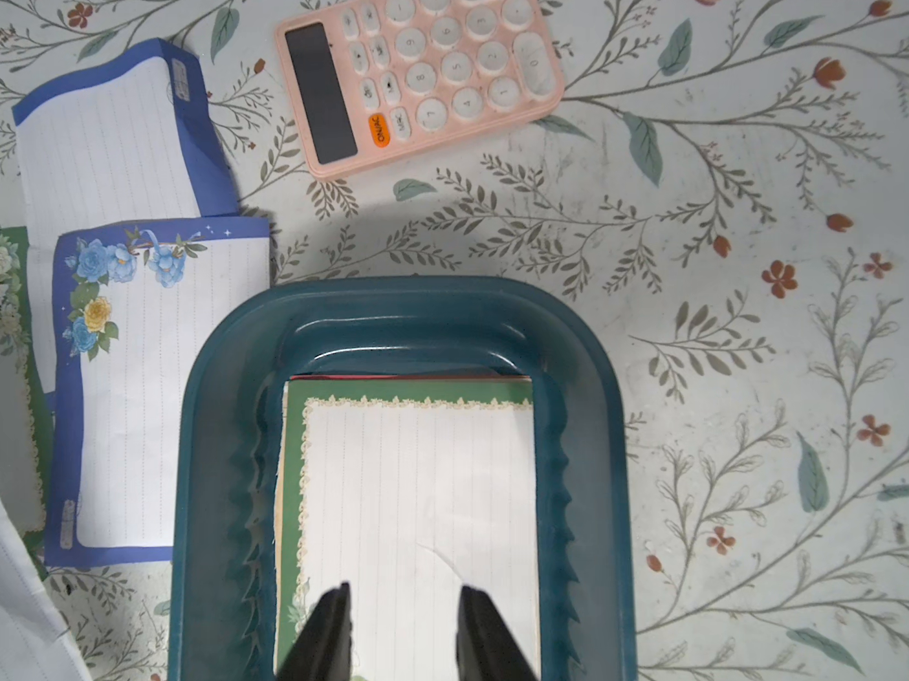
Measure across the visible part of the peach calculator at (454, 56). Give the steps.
Physical size ~ 14.0 cm
Opposite edges: (292, 104), (547, 29)
Size in the image = sqrt((547 - 292)**2 + (104 - 29)**2) = 266 px
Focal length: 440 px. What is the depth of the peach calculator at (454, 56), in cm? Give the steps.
Depth = focal length * physical size / size in the image = 440 * 14.0 / 266 = 23.2 cm
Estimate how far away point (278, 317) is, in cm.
18.3
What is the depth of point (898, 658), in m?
0.201
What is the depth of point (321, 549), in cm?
21.3
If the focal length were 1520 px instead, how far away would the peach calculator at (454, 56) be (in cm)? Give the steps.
Depth = focal length * physical size / size in the image = 1520 * 14.0 / 266 = 80.0 cm
